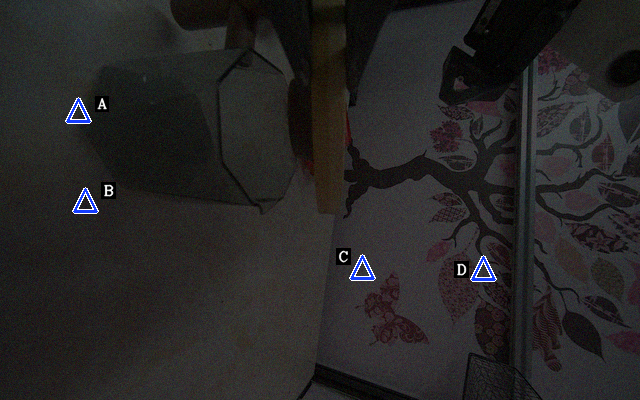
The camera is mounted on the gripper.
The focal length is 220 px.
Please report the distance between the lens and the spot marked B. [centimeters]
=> About 13.3 cm
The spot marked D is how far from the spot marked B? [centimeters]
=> About 66.8 cm
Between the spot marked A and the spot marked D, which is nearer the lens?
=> The spot marked A
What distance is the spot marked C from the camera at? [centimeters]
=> About 62.6 cm
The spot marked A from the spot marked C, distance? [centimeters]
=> About 58.7 cm
